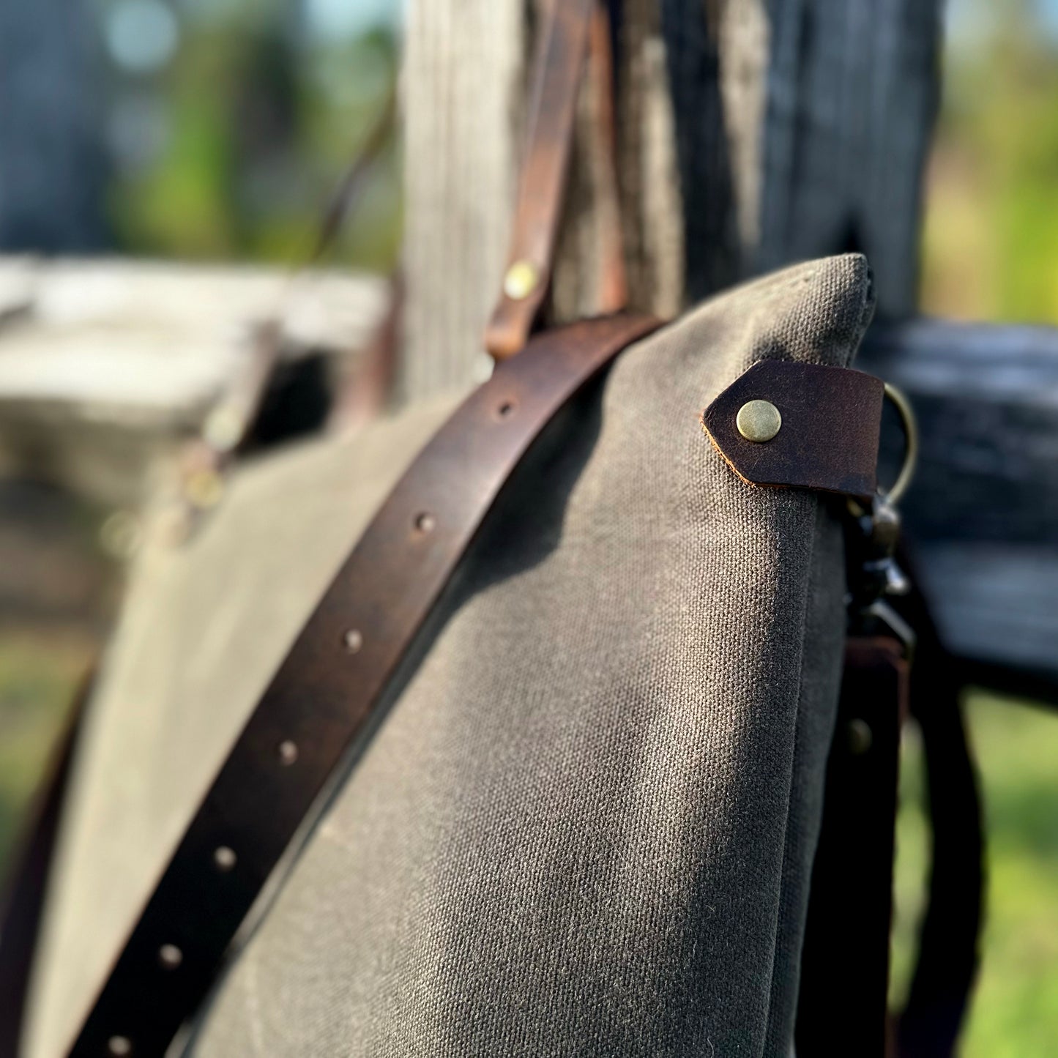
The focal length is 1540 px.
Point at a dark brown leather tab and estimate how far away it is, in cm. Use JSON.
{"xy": [805, 427], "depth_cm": 31.4}
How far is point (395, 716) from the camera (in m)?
0.365
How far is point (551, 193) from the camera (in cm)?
42.8
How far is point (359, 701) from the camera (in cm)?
36.0
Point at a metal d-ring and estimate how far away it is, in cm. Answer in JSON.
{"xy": [908, 444], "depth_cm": 35.4}
